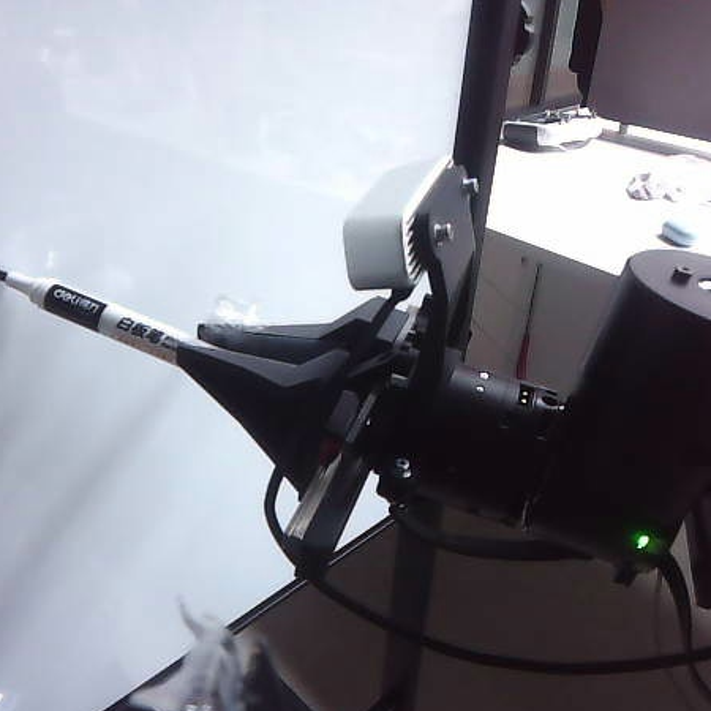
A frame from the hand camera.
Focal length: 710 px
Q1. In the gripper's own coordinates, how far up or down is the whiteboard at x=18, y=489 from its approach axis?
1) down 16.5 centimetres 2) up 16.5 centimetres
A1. 1

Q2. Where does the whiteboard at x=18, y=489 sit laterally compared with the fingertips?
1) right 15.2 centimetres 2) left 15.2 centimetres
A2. 2

